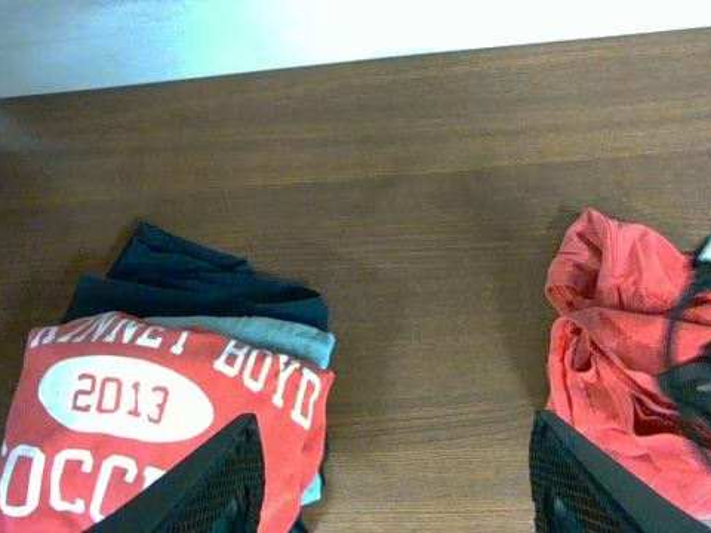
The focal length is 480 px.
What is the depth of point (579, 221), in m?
0.475
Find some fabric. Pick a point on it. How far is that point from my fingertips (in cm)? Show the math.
Where the fingertips would meet: at (395, 437), depth ≈ 9.5 cm
Fabric: at (134, 387), depth ≈ 36.2 cm
Ahead = object depth - fingertip depth = 36.2 - 9.5 = 26.7 cm
Right of the fingertips ≈ -20.0 cm
Down from the fingertips ≈ 5.7 cm
Straight-line distance = √(ahead² + right² + down²) = √(26.7² + (-20.0)² + 5.7²) = 33.8 cm
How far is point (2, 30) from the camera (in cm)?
48.9
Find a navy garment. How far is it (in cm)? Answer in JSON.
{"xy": [172, 279], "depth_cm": 48.6}
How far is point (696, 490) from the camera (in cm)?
42.3
